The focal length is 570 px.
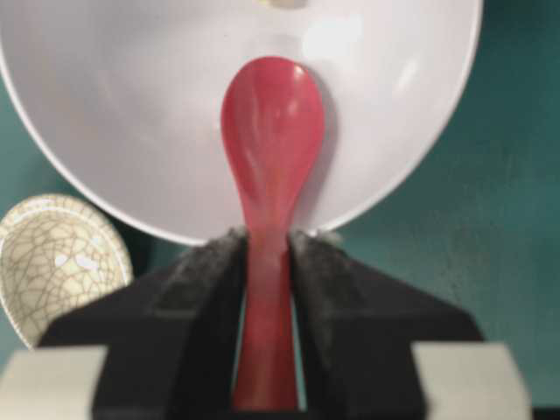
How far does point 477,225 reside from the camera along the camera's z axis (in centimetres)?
25.9

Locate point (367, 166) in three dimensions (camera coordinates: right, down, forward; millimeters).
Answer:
(32, -18, 198)

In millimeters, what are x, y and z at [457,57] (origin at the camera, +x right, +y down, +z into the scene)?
(56, -50, 175)

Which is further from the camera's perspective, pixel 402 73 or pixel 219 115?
pixel 219 115

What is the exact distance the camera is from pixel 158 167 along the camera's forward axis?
21.4 centimetres

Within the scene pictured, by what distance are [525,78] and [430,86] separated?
81mm

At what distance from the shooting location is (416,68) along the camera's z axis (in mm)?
195

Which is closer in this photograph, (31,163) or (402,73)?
(402,73)

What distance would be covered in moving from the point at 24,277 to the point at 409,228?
0.18 meters

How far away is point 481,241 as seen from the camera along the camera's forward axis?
0.26 metres

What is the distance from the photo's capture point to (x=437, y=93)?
0.596 ft

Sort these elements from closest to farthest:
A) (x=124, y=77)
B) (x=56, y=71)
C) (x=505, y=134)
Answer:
(x=56, y=71) < (x=124, y=77) < (x=505, y=134)

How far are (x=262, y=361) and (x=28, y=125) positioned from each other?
112 mm

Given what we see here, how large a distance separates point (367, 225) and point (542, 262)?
83 millimetres

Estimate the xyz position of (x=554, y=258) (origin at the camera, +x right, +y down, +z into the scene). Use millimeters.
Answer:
(128, 19, 261)

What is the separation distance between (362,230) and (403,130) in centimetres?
7.9

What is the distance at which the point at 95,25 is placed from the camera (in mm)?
213

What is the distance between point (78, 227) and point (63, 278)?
0.03 meters

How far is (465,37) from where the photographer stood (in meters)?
0.17

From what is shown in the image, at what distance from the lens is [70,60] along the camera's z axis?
0.20 metres

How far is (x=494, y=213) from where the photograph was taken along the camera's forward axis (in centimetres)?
25.7

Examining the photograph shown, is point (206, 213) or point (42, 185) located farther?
point (42, 185)

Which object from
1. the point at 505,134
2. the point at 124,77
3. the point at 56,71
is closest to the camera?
the point at 56,71
